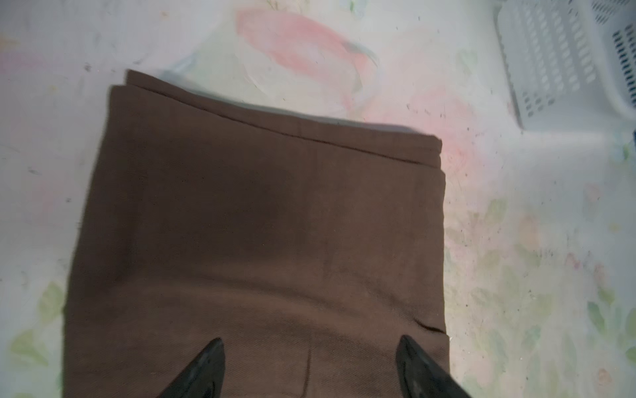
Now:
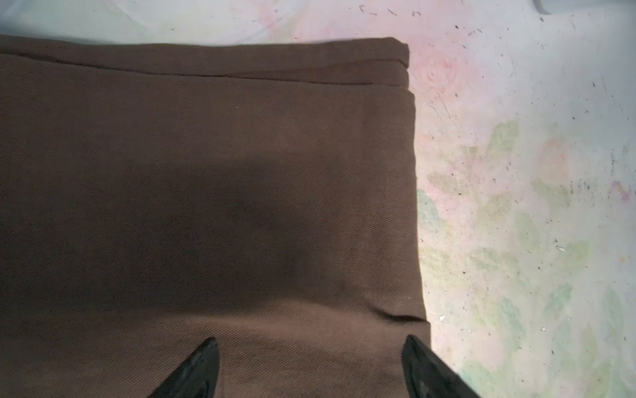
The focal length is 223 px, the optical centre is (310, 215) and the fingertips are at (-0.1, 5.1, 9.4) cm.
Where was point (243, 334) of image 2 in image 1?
[321, 327]
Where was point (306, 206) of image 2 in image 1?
[371, 239]
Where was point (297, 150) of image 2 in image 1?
[370, 199]
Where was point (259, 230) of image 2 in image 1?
[341, 251]
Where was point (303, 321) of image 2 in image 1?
[363, 322]
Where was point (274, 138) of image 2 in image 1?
[355, 189]
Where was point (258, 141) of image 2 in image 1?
[344, 188]
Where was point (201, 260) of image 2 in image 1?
[299, 267]
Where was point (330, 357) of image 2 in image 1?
[380, 352]
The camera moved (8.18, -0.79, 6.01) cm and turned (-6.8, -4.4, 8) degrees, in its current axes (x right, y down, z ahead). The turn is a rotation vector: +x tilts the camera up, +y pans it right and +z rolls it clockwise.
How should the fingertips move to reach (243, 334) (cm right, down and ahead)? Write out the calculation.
Same point in image 1: (321, 327)
Lens distortion: small
Without the rotation = (321, 327) rotated by (6.8, 4.4, -8) degrees = (350, 293)
Parallax in x = 350 - 243 = 107 px
Pixels from centre = 350 - 310 = 40 px
Depth = (focal length * move right - pixels from centre * move ahead) / parallax = (223 * 8.18 - 40 * 6.01) / 107 = (1824.14 - 240.4) / 107 = 1583.74 / 107 = 14.8 cm
Right of the camera ~ -4.4 cm
Down from the camera ~ 7.3 cm
From the fingertips = (right, down, depth) - fingertips = (-4.4, 7.3, 14.8) - (-0.1, 5.1, 9.4) = (-4.3, 2.2, 5.4) cm
Is that point where the fingertips would close? no
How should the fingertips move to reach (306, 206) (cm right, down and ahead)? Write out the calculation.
Same point in image 1: (371, 239)
Lens distortion: small
Without the rotation = (371, 239) rotated by (6.8, 4.4, -8) degrees = (391, 203)
Parallax in x = 391 - 306 = 85 px
Pixels from centre = 391 - 310 = 81 px
Depth = (focal length * move right - pixels from centre * move ahead) / parallax = (223 * 8.18 - 81 * 6.01) / 85 = (1824.14 - 486.81) / 85 = 1337.33 / 85 = 15.7 cm
Right of the camera = (x - centre x) * depth / focal length = (306 - 310) * 15.7 / 223 = -0.3 cm
Down from the camera = (y - centre y) * depth / focal length = (206 - 215) * 15.7 / 223 = -0.6 cm
From the fingertips = (right, down, depth) - fingertips = (-0.3, -0.6, 15.7) - (-0.1, 5.1, 9.4) = (-0.2, -5.7, 6.3) cm
Is that point where the fingertips would close? no
